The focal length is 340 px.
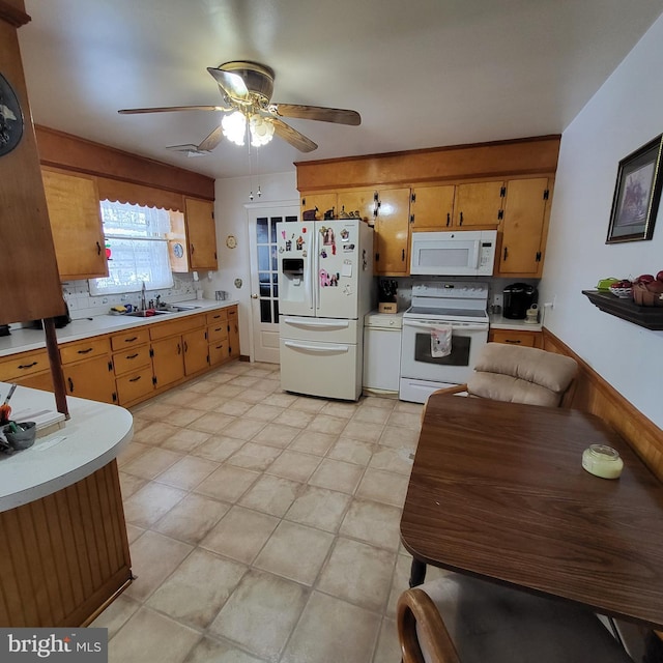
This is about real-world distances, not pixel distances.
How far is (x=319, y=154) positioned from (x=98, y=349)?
2750mm

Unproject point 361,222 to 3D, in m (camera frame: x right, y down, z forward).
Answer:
(0.27, -1.01, 3.14)

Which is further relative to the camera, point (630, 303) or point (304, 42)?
point (304, 42)

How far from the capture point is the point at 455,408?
5.20 ft

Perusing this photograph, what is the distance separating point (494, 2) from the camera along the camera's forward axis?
135 centimetres

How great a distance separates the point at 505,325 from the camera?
3.05 meters

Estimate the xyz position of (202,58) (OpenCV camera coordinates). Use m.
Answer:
(-0.66, -1.39, 1.72)

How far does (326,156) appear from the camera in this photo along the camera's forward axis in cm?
349

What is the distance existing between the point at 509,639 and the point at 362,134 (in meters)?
3.12

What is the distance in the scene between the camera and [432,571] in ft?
5.43

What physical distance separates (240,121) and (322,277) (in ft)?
5.19

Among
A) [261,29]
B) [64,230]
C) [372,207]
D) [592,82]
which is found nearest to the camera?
[261,29]

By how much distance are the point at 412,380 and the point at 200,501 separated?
2132 mm

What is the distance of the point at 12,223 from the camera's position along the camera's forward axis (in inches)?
39.9

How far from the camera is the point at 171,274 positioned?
4.30 meters

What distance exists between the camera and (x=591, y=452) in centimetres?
112

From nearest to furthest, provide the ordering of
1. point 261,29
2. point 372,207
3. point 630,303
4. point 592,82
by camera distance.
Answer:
point 630,303 → point 261,29 → point 592,82 → point 372,207

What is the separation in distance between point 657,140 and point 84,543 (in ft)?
9.00

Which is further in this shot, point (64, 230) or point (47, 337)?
point (64, 230)

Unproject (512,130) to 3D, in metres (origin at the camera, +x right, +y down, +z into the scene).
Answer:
(1.47, -1.64, 2.75)

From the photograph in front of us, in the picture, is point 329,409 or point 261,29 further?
point 329,409

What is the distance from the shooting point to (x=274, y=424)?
3.03 metres

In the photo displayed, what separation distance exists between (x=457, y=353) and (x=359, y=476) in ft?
4.92
